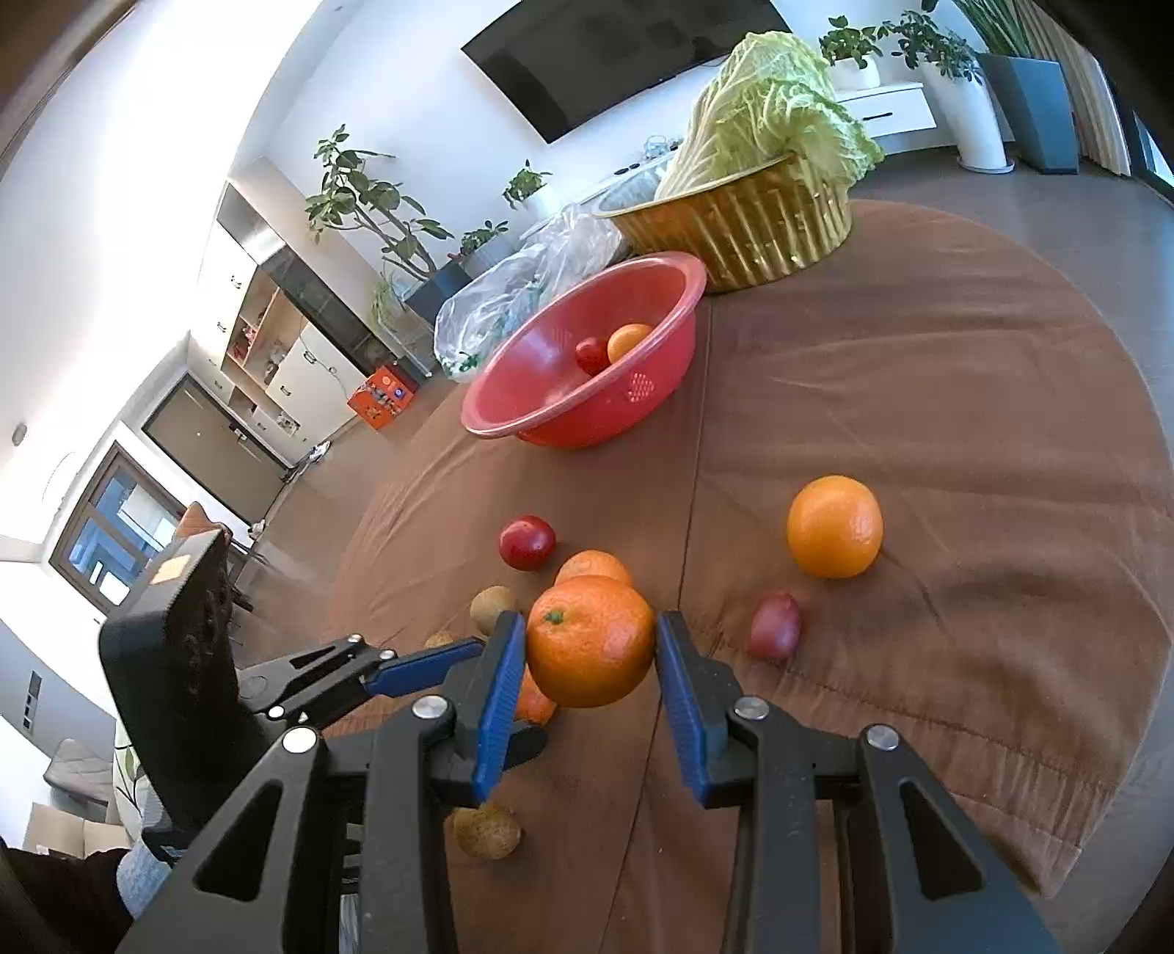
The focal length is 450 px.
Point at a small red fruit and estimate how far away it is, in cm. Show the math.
Pixel: (527, 541)
Edge pixels: (508, 565), (544, 521)
Apparent size = √((544 − 508)² + (565 − 521)²) = 57 px
Physical size ≈ 3.1 cm
Depth = focal length × physical size ÷ apparent size = 450 × 3.1 ÷ 57 = 24.5 cm
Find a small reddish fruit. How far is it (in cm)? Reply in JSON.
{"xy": [776, 621], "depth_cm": 13.7}
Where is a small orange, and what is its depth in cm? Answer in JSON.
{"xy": [833, 521], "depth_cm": 13.1}
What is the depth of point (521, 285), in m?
0.512
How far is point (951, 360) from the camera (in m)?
0.161
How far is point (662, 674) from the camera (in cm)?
10.8
